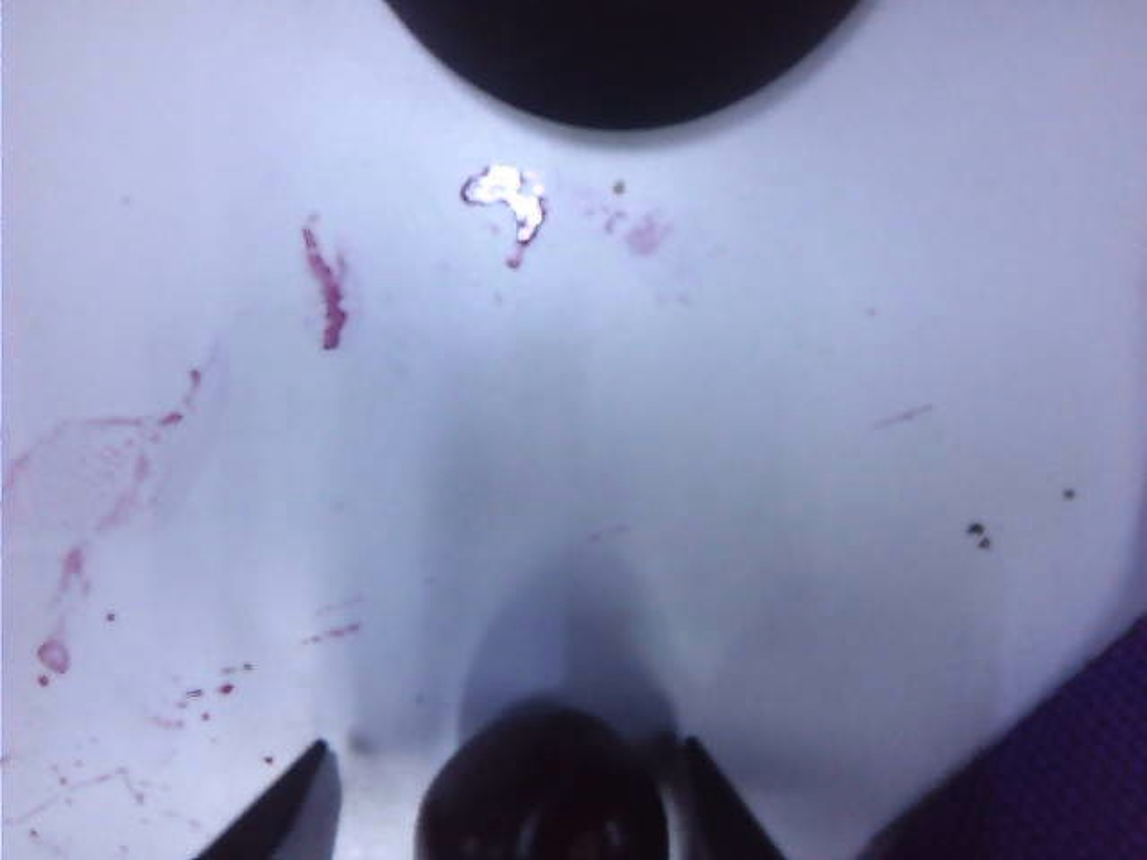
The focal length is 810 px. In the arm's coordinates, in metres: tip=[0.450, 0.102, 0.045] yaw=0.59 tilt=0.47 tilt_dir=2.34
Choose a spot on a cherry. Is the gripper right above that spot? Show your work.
Cherry: at (540, 789)
Spot straight below the gripper: (507, 744)
Error right in the image ≈ 0.005 m
Error up in the image ≈ -0.001 m
Image right, in the arm's axes = (cos(yaw), sin(yaw)) = (cos(0.59), sin(0.59)) = (0.831, 0.556)
Image up, in the arm's axes = (-sin(yaw), cos(yaw)) = (-0.556, 0.831)
Move = error right · image right + error up · image up = 0.005 · (0.831, 0.556) + (-0.001) · (-0.556, 0.831) = (0.005, 0.002) m
Goal = tip + move = (0.450, 0.102) + (0.005, 0.002) = (0.455, 0.104) m
Length of the move = √(0.005² + 0.002²) = 0.005 m
Lined up (within 0.02 m)? 0.005 < 0.02, so yes
